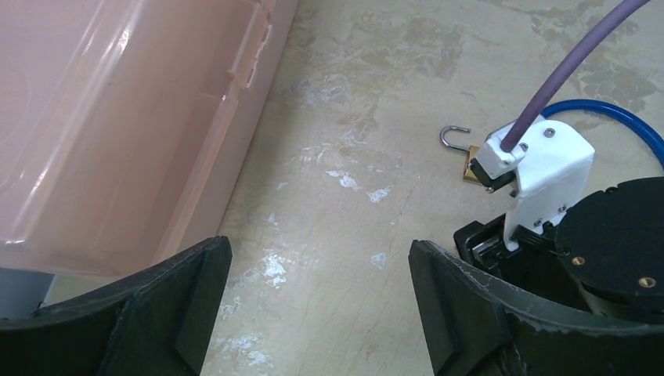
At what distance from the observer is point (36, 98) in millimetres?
171

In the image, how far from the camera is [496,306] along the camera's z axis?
0.246ft

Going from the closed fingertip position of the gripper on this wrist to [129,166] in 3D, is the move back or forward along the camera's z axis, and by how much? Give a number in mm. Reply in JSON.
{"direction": "forward", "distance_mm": 57}

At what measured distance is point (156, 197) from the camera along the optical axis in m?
0.235

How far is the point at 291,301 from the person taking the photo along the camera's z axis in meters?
0.345

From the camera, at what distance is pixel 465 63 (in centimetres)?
40.6

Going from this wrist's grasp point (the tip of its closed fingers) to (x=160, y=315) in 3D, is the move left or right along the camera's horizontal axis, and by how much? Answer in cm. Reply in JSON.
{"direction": "left", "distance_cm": 3.9}

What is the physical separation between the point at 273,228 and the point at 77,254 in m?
0.191

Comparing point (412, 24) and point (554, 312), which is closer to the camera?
point (554, 312)

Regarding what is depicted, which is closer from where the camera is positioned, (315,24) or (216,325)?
(216,325)

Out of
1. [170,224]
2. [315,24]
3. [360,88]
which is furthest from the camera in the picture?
[315,24]

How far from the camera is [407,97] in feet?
1.304

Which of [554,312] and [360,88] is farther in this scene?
[360,88]

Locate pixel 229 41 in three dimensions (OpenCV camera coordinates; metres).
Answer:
(-0.086, -0.119, 0.266)

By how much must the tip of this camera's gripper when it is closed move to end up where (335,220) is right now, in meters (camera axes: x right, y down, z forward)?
(0.006, 0.008, 0.215)

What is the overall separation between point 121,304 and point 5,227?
0.446 feet

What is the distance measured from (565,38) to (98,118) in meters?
0.493

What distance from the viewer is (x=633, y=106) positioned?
38.2 cm

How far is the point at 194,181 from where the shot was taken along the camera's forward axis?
0.855 feet

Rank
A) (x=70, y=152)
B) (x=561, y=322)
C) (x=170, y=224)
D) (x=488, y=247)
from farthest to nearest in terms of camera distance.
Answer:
(x=170, y=224) → (x=488, y=247) → (x=70, y=152) → (x=561, y=322)

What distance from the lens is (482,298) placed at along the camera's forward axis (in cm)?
8.0

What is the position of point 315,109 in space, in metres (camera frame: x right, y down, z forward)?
(-0.025, -0.097, 0.399)

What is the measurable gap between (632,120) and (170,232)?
1.581 feet

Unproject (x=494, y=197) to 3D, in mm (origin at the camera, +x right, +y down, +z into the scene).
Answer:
(170, 7, 362)

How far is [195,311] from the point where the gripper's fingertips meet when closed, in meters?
0.056

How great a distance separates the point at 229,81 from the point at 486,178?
211 millimetres

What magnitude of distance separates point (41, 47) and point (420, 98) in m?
0.339
